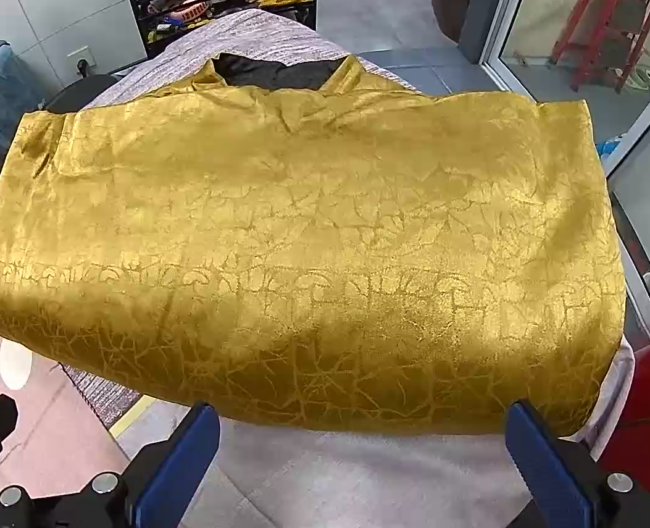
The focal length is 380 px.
Question: How far is the spot at (200, 91) located from the spot at (476, 407), in cm? Digits only.
Answer: 29.3

Question: Please identify which of the spot at (550, 57) and the spot at (476, 407) is nearest the camera.
Answer: spot at (476, 407)

Question: How much larger is the depth of the spot at (356, 84) than that of the spot at (200, 91), in cm? Digits only.
Answer: 4.9

Question: What's the camera's distance to the spot at (172, 484), in cm? Digits only.
Answer: 7.5

Question: The spot at (355, 520) — depth, in cm? Digits only.
Answer: 23.3

